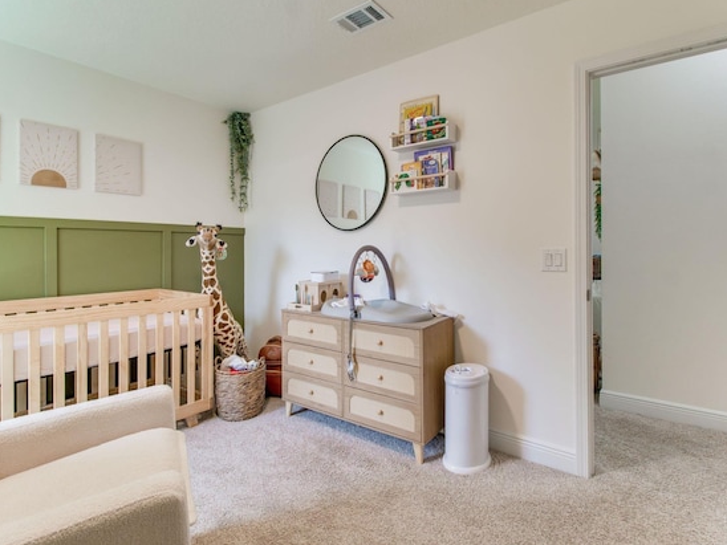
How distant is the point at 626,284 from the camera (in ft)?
8.58

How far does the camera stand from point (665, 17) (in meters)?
1.62

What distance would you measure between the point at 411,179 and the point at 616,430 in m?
2.03

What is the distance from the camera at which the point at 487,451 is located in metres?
2.02

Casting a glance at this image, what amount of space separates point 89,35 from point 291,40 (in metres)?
1.16

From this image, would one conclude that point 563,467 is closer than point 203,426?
Yes

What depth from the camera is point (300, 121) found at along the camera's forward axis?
3.06m

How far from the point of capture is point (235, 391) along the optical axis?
2.53 metres

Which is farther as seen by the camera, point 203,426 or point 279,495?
point 203,426

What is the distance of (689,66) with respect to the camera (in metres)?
2.38

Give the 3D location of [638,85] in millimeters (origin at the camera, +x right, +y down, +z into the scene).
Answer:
(1925, -1307, 2546)

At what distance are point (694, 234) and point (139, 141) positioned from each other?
3.97 metres

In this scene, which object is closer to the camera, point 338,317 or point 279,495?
point 279,495

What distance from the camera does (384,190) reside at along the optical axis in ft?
8.36

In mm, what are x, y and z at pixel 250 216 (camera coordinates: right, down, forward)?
(-1054, -521, 3519)

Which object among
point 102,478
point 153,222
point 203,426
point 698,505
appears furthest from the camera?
point 153,222

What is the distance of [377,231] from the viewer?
8.56 ft

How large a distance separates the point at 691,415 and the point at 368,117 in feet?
9.59

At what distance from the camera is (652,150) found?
251 cm

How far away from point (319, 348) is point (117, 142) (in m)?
2.11

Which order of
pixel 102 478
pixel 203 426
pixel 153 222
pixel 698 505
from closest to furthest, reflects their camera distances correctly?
pixel 102 478, pixel 698 505, pixel 203 426, pixel 153 222

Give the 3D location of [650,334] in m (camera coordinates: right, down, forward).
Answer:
(1.98, 0.43, 2.53)

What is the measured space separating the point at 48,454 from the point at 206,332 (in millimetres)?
1296
